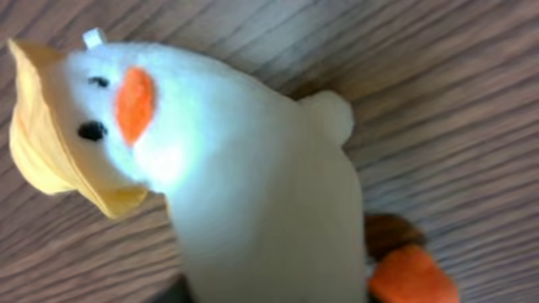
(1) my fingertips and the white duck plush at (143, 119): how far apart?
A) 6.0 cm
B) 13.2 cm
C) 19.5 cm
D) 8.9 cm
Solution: A
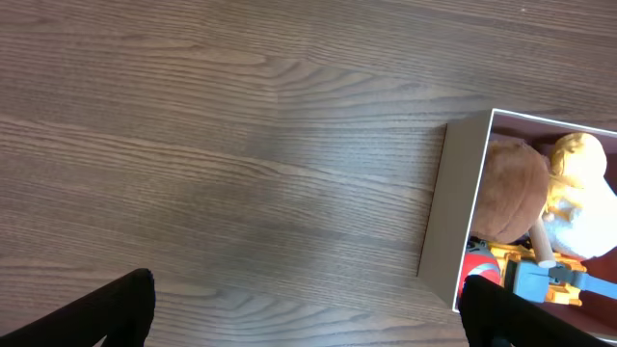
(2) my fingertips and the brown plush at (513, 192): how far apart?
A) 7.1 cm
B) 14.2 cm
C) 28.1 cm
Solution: C
